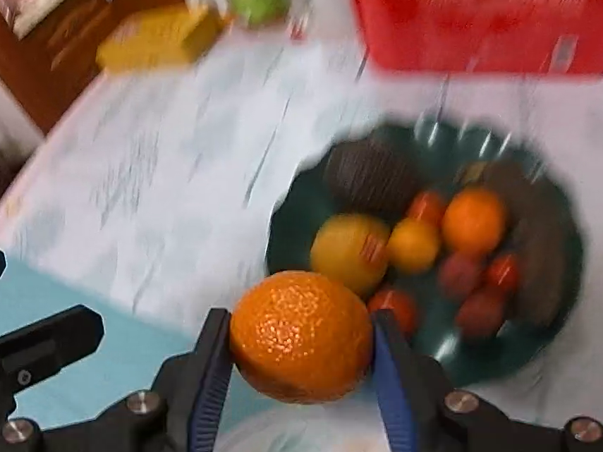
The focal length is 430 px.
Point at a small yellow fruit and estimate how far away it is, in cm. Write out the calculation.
Pixel: (413, 245)
Opposite edges: (401, 271), (426, 221)
Size in the image = √((426 - 401)² + (271 - 221)²) = 56 px
Actual size ≈ 3.9 cm
Depth = focal length · actual size / size in the image = 430 · 3.9 / 56 = 29.9 cm
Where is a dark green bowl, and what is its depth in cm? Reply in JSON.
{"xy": [441, 150], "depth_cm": 35.7}
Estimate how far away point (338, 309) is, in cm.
10.6
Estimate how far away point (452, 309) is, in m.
0.282
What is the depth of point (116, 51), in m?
0.586
